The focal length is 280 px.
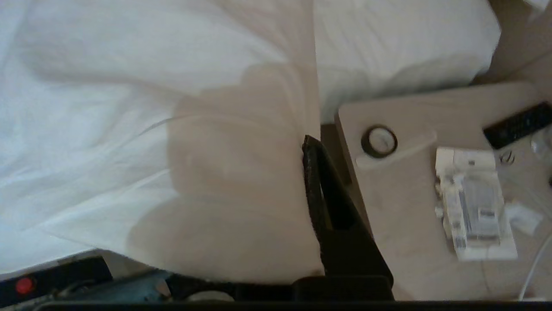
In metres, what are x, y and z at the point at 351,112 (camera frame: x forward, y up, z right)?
(0.483, 0.078, 0.128)

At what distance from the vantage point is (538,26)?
1.826 ft

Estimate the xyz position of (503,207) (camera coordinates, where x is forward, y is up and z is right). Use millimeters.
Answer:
(470, -87, 386)

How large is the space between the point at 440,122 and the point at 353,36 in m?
0.23

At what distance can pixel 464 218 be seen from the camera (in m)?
0.45

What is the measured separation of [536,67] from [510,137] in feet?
0.62

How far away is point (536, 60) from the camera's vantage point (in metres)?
0.57

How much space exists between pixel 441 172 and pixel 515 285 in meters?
0.21

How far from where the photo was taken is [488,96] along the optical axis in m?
0.55

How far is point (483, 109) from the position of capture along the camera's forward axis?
0.54m

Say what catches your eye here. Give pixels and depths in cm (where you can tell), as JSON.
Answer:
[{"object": "pale nightstand", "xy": [409, 207], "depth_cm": 45.5}, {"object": "white box", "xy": [474, 202], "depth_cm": 45.9}, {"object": "tape roll", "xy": [378, 141], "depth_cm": 46.0}, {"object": "duvet", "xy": [232, 189]}, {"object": "dark remote", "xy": [517, 125], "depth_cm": 53.6}]

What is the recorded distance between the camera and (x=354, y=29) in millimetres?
447

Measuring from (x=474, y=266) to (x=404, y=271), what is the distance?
0.400ft

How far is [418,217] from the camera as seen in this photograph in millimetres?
453

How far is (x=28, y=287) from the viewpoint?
1.762 feet
